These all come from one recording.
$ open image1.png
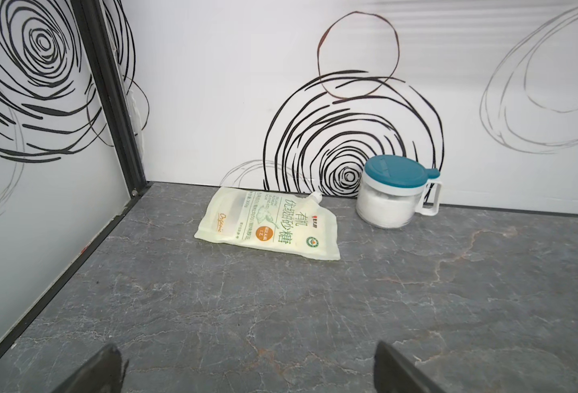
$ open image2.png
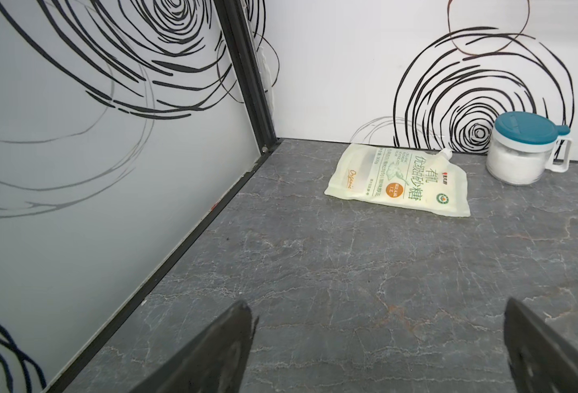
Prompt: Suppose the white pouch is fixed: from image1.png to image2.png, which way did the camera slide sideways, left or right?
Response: Left

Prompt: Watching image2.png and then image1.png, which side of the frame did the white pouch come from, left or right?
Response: Right

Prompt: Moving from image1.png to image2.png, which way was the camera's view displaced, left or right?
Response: Left

